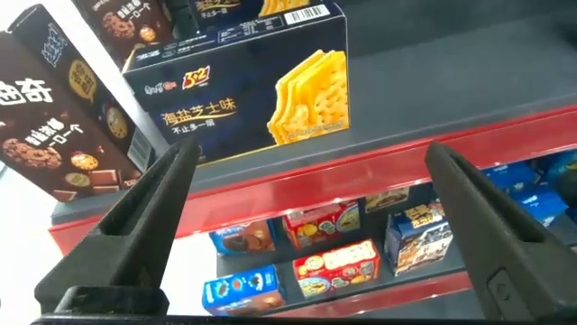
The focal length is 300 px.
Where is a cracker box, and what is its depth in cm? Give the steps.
Position in the image: (241, 86)
Edge pixels: (149, 113), (346, 62)
Span in pixels = sqrt((346 - 149)**2 + (113 - 62)**2) = 203 px
Real span ~ 14.8 cm
Distance from the camera = focal length * real span / span in pixels = 300 * 14.8 / 203 = 21.9 cm
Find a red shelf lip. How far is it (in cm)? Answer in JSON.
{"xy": [377, 171], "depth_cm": 24.9}
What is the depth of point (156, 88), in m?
0.202
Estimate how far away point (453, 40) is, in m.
0.318
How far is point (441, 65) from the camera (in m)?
0.295
